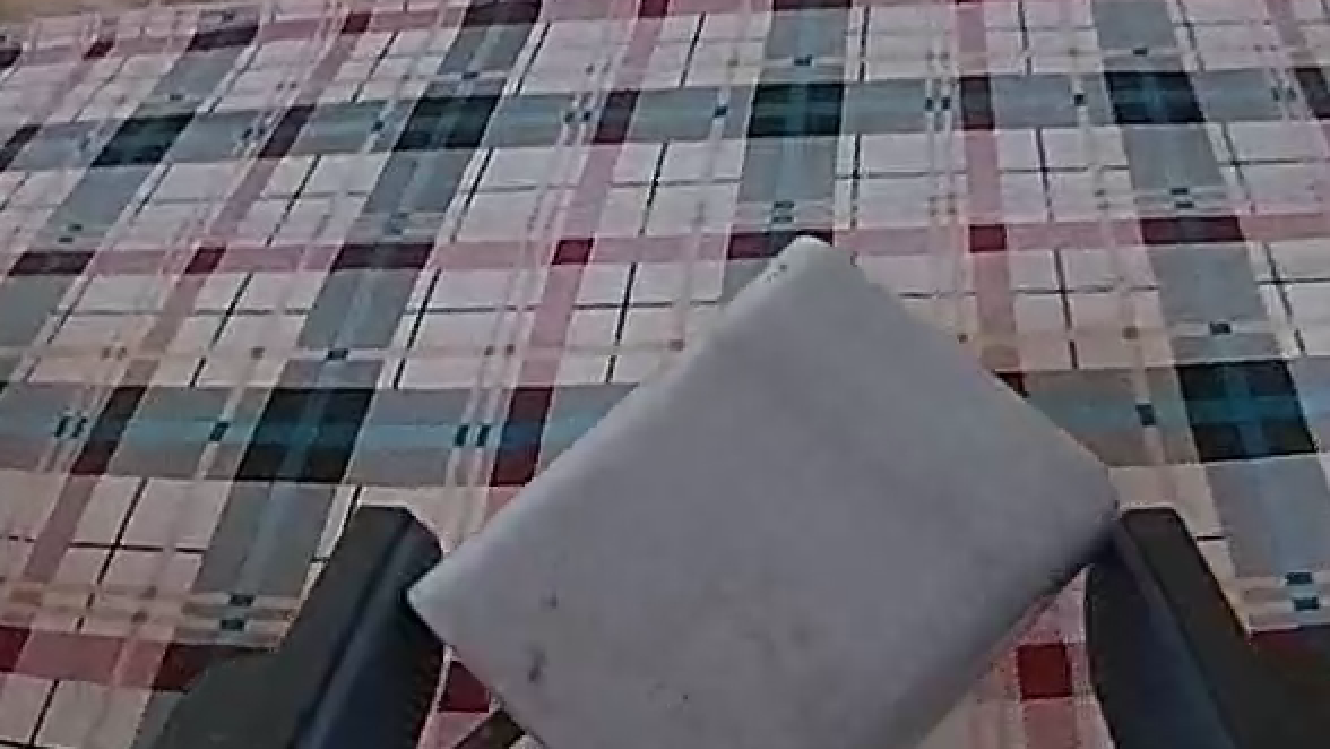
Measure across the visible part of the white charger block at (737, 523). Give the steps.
Physical span: about 3.6 cm
Edge pixels: (619, 405), (937, 724)
Span in pixels = sqrt((937 - 619)^2 + (724 - 405)^2) = 450 px
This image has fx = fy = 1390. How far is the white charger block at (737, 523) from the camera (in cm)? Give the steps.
Distance from the camera = focal length * physical span / span in pixels = 1390 * 3.6 / 450 = 11.1 cm
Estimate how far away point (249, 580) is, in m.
0.21
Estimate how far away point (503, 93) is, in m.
0.34
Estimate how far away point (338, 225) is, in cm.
29.6
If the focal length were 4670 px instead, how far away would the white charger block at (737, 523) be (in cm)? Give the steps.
Distance from the camera = focal length * physical span / span in pixels = 4670 * 3.6 / 450 = 37.4 cm
